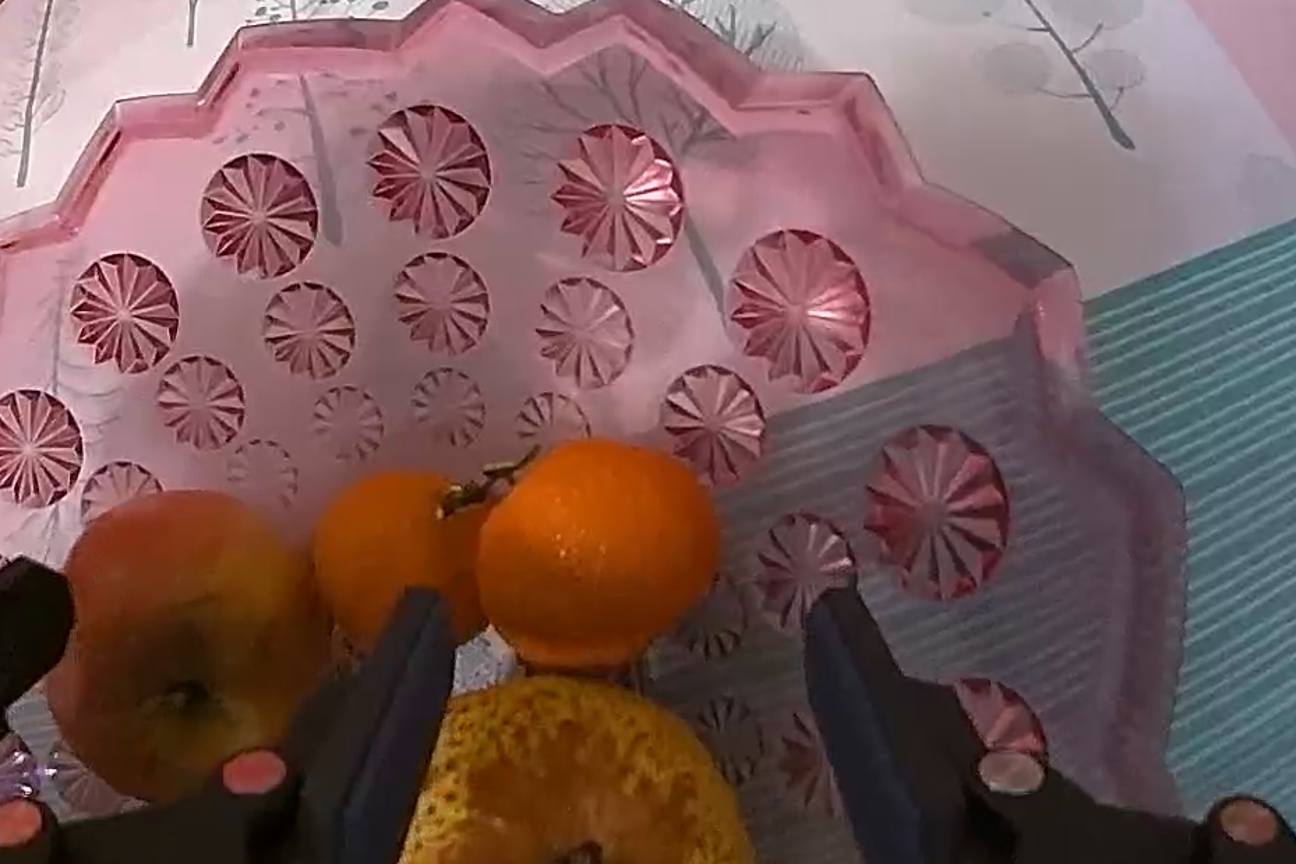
Question: Someone behind the camera is looking at the apple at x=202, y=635. Which way should they turn their head to see the orange at x=597, y=547, right or left?
Answer: Right

Question: Suppose the robot picks up the apple, then the orange at x=597, y=547. Which way does its hand move between the picks, left or right?
Answer: Right

